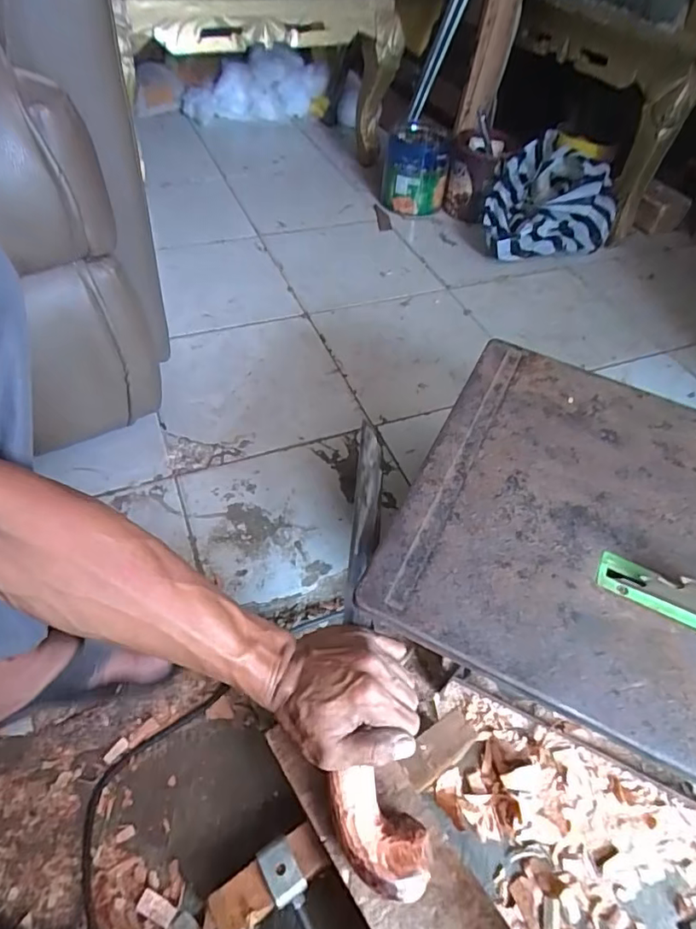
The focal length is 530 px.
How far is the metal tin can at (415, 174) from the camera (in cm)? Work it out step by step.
Opposite edges: (415, 121), (415, 216)
Physical span ≈ 23.1 cm
Span in pixels = 216 - 121 = 95 px
Depth = focal length × physical span / span in pixels = 530 × 23.1 / 95 = 128.9 cm
